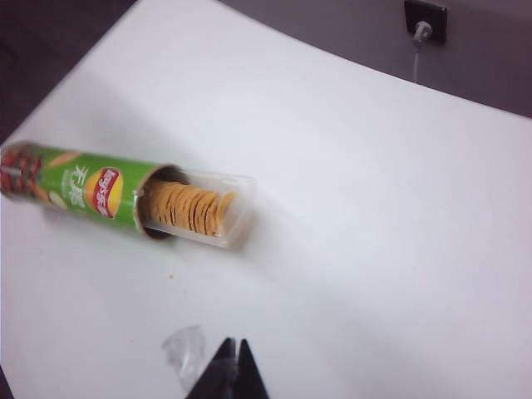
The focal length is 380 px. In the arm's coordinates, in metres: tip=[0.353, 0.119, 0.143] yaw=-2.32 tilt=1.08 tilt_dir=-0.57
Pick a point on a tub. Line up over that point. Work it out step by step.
Tub: pixel (79, 183)
Spot straight below the gripper: (347, 387)
Error right in the picture: about -0.210 m
Error up in the picture: about 0.153 m
Picture right, in the arm's axes = (cos(yaw), sin(yaw)) = (cos(-2.32), sin(-2.32)) = (-0.681, -0.732)
Picture up, in the arm's axes = (-sin(yaw), cos(yaw)) = (0.732, -0.681)
Move = error right * picture right + error up * picture up = -0.210 * (-0.681, -0.732) + 0.153 * (0.732, -0.681) = (0.255, 0.050) m
Goal = tip + move = (0.353, 0.119) + (0.255, 0.050) = (0.608, 0.169) m
Distance to move = sqrt(0.255^2 + 0.050^2) = 0.260 m
Lined up before moving (within 0.02 m)? 0.260 >= 0.02, so no
